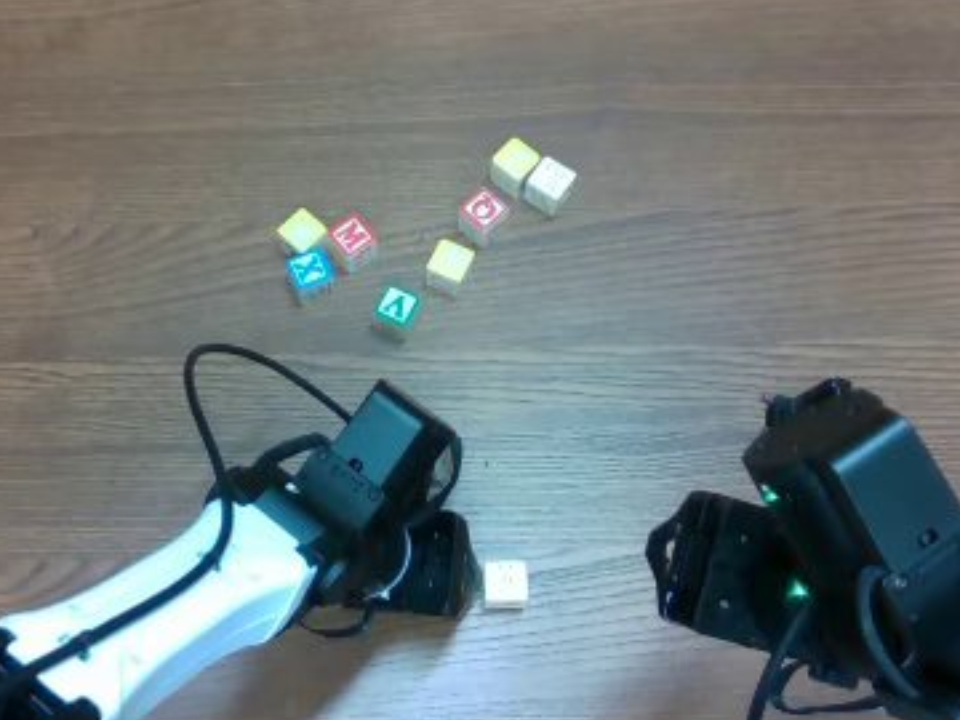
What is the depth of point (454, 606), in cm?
76.5
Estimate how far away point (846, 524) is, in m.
0.468
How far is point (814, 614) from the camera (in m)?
0.533
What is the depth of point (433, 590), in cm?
77.2
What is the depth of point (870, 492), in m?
0.449
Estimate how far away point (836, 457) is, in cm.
45.0
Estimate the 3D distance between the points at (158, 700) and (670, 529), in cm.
28.2
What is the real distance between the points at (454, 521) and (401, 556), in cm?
4.7
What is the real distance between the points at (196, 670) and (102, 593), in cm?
6.8
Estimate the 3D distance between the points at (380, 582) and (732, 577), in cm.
23.8
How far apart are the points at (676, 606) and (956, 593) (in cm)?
15.8
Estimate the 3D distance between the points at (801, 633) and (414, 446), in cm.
23.8
